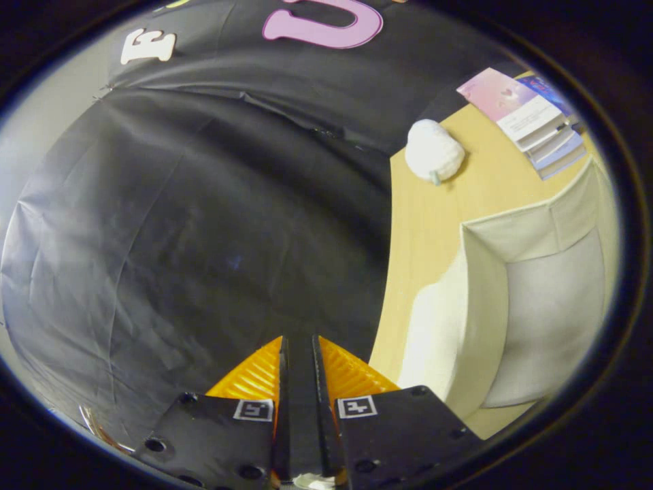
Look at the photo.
lens-to-pixel (x=239, y=184) distance ... 53.3cm
pixel (x=307, y=306) z distance from camera ... 54.5cm
Euclidean distance pixel (x=205, y=213) to pixel (x=179, y=182) ... 13.3cm
pixel (x=389, y=339) z-depth ... 43.5cm
more remote of pixel (x=128, y=267) and pixel (x=374, y=162) ... Pixel (x=374, y=162)
direct distance pixel (x=389, y=339)–pixel (x=374, y=162) ... 66.6cm
distance camera to pixel (x=205, y=213) ... 48.5cm
